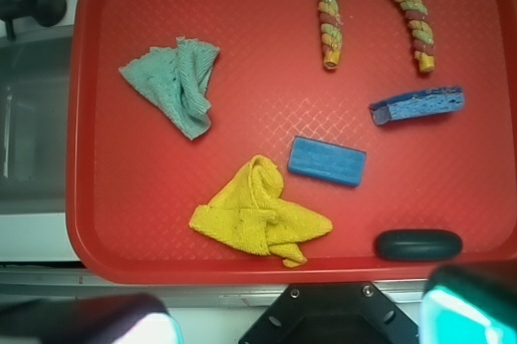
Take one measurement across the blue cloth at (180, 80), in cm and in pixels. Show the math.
Actual span: about 7.0 cm
Endpoints: (156, 106), (213, 45)
Span in pixels = sqrt((213 - 156)^2 + (106 - 45)^2) = 83 px
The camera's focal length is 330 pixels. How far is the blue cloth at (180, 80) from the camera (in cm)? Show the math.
Distance from the camera = focal length * actual span / span in pixels = 330 * 7.0 / 83 = 27.8 cm
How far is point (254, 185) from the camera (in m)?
0.259
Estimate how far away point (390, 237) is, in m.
0.270
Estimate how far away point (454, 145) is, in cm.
28.7
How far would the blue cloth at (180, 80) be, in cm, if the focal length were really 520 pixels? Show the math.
Distance from the camera = focal length * actual span / span in pixels = 520 * 7.0 / 83 = 43.9 cm
